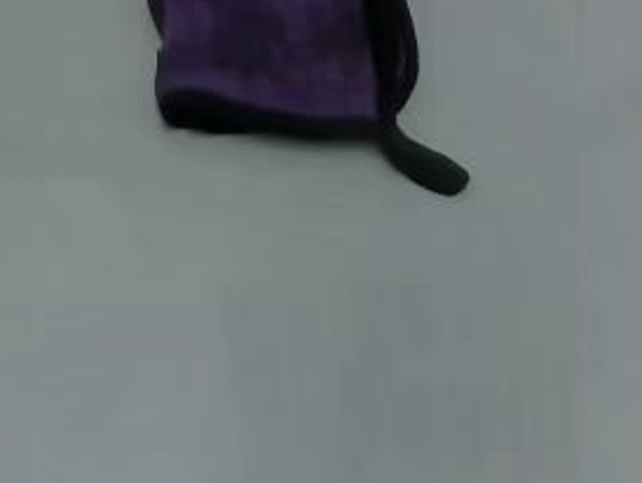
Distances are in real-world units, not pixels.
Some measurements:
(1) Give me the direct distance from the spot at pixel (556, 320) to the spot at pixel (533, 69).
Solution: 12.6 cm
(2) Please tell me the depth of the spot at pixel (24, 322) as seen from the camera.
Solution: 53.6 cm
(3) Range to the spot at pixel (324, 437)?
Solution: 52.2 cm
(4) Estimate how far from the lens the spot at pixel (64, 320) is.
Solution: 53.8 cm
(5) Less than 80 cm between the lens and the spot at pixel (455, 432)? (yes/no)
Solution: Yes
